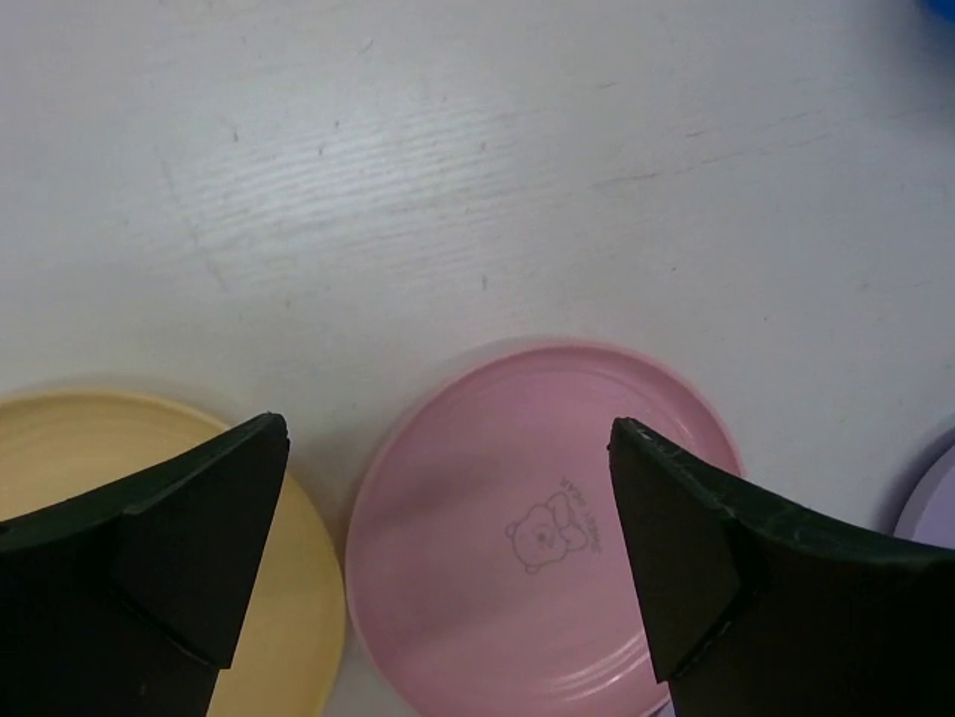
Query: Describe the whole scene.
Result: A pink plate with a small bear drawing and a yellow plate sit side by side on a white, slightly marked surface. Two dark gripper fingers reach in from the bottom corners, partly covering the plates. A purple item is partly visible at the right edge, and a bit of something blue shows in the top right corner.
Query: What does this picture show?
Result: It shows a gripper's dark fingers over colorful plates on a white tabletop.
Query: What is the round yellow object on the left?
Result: It looks like a yellow plate.
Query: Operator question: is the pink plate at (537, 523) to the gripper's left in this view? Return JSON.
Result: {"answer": false}
